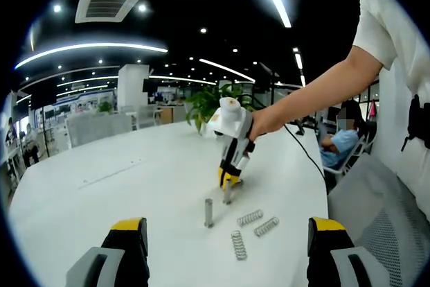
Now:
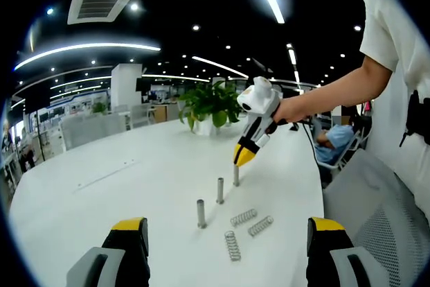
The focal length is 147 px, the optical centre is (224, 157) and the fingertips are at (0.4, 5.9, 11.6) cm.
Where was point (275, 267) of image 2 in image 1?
[280, 267]
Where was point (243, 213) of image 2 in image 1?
[249, 214]
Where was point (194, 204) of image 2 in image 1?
[202, 203]
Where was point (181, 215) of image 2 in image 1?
[186, 215]
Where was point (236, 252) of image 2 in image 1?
[242, 251]
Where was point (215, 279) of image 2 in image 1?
[219, 277]
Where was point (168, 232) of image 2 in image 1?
[173, 231]
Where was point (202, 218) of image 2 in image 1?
[209, 218]
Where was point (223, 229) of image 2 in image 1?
[229, 228]
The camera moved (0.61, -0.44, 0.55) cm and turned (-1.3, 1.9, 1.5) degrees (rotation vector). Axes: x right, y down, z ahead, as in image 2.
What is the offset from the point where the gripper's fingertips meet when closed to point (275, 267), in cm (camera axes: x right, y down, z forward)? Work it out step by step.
In image 1: (280, 267)
Lens distortion: too large to triangulate
Estimated depth ≈ 16.2 cm
Right of the camera ≈ 7.5 cm
Down from the camera ≈ 16.2 cm
From the fingertips = (right, down, depth) - fingertips = (7.5, 16.2, 16.2) - (0.4, 5.9, 11.6) = (7.1, 10.3, 4.6) cm
Between the fingers? no
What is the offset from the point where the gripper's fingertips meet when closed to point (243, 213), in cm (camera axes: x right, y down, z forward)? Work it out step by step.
In image 1: (249, 214)
Lens distortion: small
Corrected for the turn = (249, 214) rotated by (1.3, -1.9, -1.5) degrees = (245, 209)
Shift in y = 209 - 213 = -4 px, too small to triangulate
Estimated depth ≈ 27.2 cm
Right of the camera ≈ 3.6 cm
Down from the camera ≈ 11.1 cm
From the fingertips = (right, down, depth) - fingertips = (3.6, 11.1, 27.2) - (0.4, 5.9, 11.6) = (3.2, 5.2, 15.6) cm
Between the fingers? no
